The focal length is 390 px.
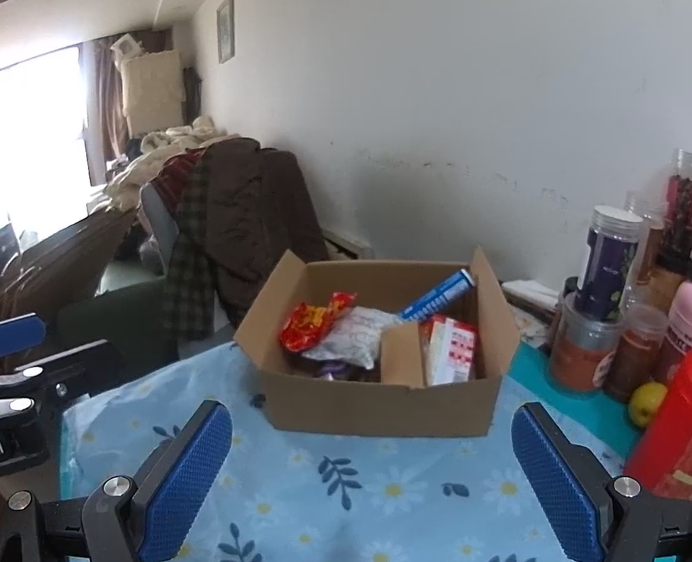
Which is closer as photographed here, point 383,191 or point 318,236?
point 383,191

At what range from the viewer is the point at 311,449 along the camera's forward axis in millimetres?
368

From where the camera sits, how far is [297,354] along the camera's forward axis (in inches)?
17.80

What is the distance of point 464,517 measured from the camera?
11.03 inches

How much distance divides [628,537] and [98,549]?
0.105 m

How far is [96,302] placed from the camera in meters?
0.985

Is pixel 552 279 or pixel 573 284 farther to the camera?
pixel 552 279

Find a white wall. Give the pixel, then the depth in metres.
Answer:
(506, 55), 0.553 metres

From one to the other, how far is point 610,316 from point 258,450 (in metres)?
0.401

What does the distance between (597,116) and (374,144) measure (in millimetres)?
600

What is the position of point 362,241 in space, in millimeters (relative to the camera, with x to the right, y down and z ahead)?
(50, -116, 1140)

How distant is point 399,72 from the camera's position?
0.802m

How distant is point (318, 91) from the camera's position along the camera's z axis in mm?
1131

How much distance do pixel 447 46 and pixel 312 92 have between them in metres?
0.611

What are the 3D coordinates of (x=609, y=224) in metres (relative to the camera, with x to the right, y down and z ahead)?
(0.259, -0.059, 0.316)

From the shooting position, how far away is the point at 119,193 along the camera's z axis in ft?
5.571

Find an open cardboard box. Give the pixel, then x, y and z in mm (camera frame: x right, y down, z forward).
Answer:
(381,407), at (32, 119, 350)

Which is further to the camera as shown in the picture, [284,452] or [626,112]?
[626,112]

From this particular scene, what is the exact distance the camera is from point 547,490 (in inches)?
3.17
